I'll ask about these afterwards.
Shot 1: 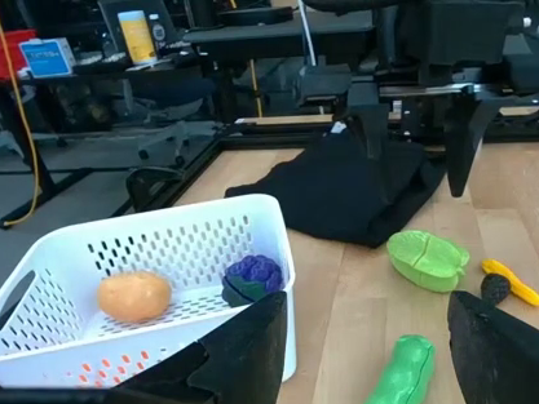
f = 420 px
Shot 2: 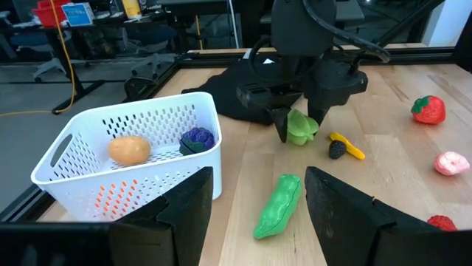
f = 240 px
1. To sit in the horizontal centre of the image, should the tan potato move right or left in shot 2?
Right.
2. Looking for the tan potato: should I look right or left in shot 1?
Left.
